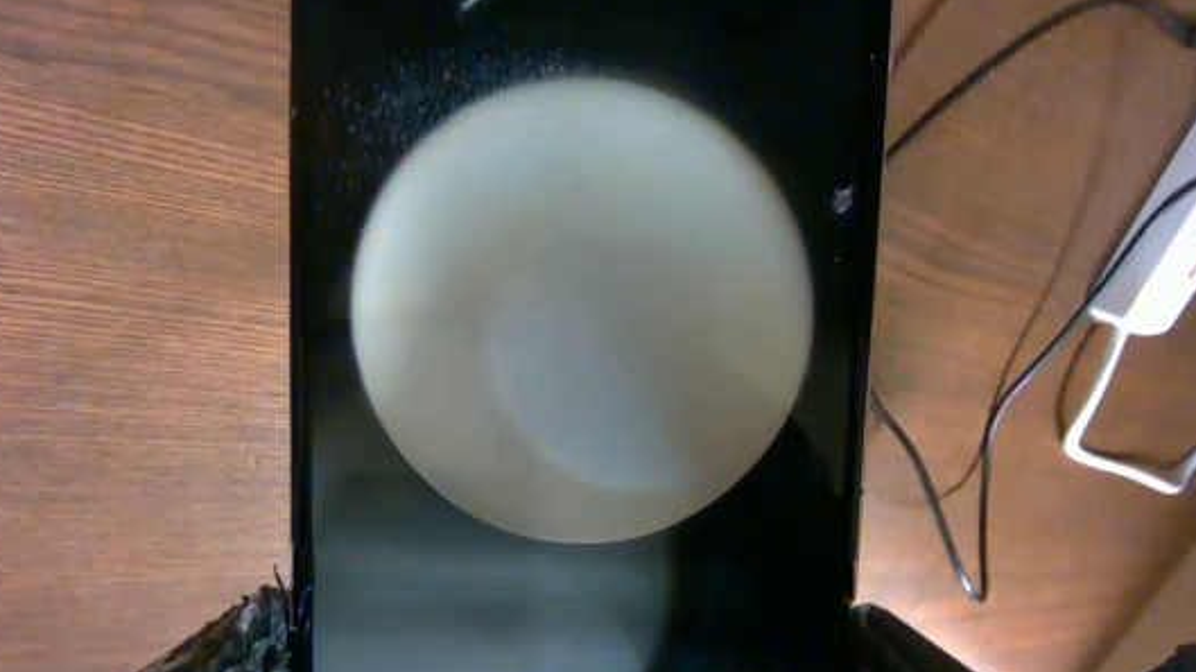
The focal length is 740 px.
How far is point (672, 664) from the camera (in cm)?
9.8
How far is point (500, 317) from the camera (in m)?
0.088
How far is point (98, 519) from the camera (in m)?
0.242
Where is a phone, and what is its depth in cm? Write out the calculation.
Position in the image: (598, 650)
Endpoints: (292, 382), (867, 382)
Span in the image = 867 - 292 = 575 px
Physical span ≈ 7.2 cm
Depth = focal length × physical span / span in the image = 740 × 7.2 / 575 = 9.3 cm
